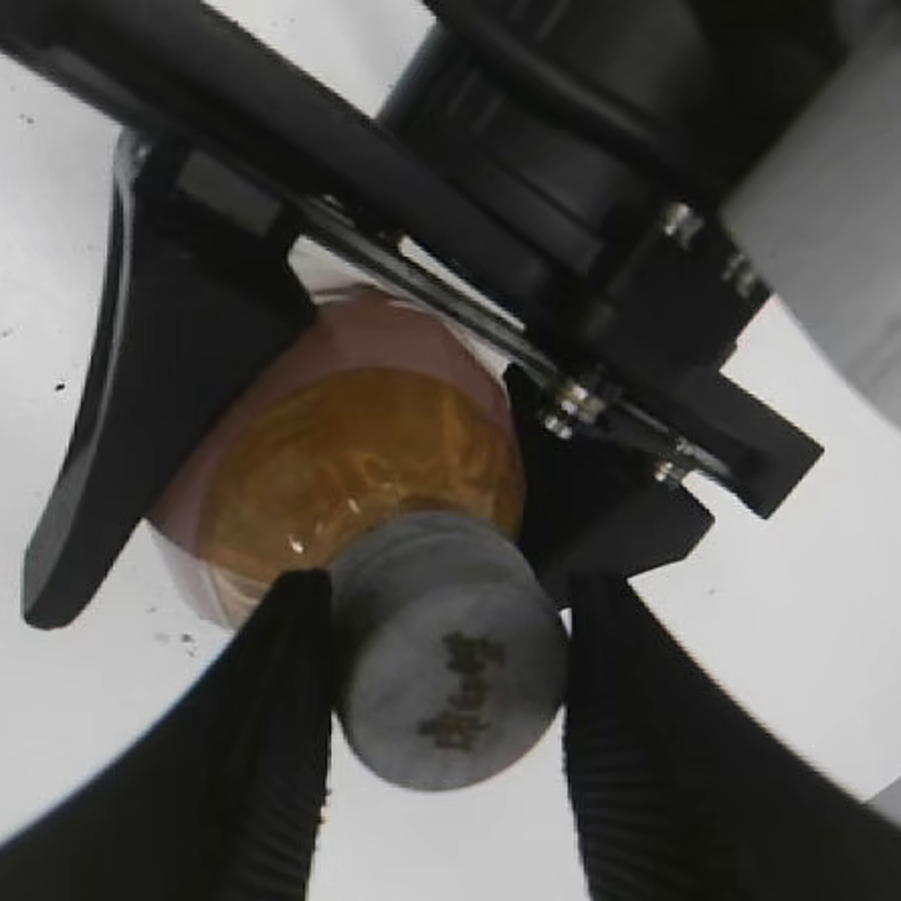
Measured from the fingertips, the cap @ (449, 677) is 1.3 centimeters away.
